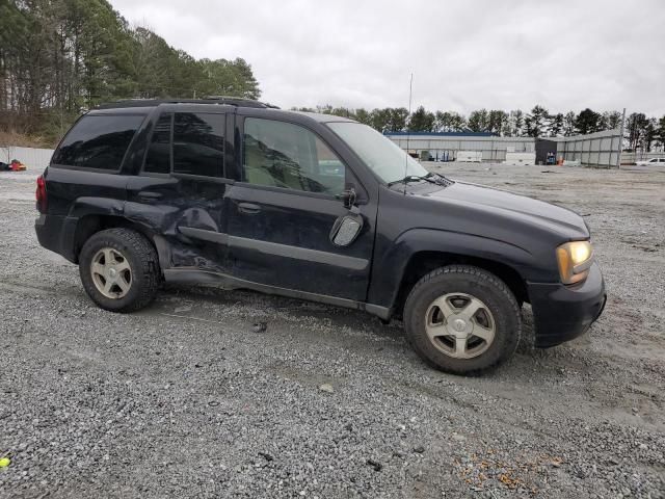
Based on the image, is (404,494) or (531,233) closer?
(404,494)

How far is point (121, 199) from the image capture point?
14.3ft

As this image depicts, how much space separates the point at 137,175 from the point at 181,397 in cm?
216

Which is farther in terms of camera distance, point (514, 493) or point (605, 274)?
point (605, 274)

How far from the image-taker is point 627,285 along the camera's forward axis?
5773 millimetres

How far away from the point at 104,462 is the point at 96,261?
2436mm

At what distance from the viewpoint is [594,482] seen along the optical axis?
2.42 meters

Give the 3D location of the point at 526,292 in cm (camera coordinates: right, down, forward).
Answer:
(138, 31, 349)

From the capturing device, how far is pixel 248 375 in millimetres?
3398

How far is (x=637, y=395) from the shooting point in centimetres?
328

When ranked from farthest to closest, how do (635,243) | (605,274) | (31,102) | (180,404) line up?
(31,102)
(635,243)
(605,274)
(180,404)

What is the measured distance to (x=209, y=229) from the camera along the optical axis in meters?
4.10

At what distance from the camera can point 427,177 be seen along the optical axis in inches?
177

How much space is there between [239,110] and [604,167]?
53.5 m

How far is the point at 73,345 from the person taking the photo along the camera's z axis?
12.5 feet

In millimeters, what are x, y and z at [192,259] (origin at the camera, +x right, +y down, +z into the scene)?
(-1205, 85, 4230)

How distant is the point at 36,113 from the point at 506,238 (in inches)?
1858

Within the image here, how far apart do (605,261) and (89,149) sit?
665cm

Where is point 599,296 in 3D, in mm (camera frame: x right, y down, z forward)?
(1853, 329, 3410)

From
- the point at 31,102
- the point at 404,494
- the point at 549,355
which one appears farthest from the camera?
the point at 31,102

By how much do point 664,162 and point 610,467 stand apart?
6728 cm

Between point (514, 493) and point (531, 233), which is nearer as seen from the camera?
point (514, 493)

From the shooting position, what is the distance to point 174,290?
524 centimetres
